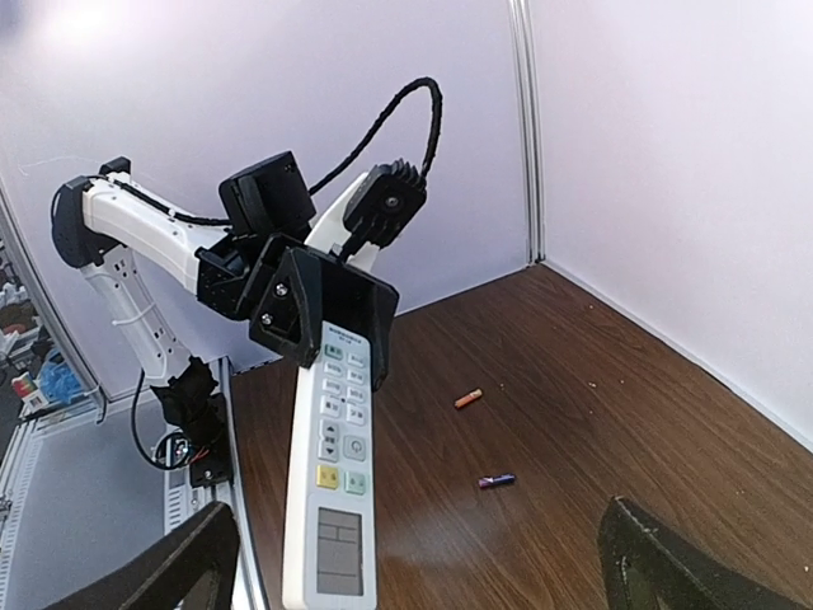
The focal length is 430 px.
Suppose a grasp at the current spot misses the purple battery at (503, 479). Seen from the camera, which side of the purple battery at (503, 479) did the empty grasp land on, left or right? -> Left.
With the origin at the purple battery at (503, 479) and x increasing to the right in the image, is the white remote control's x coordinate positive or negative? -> Negative.
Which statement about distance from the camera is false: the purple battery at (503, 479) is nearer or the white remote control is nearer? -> The purple battery is nearer.
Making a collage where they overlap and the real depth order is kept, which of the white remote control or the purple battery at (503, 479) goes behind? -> The purple battery.
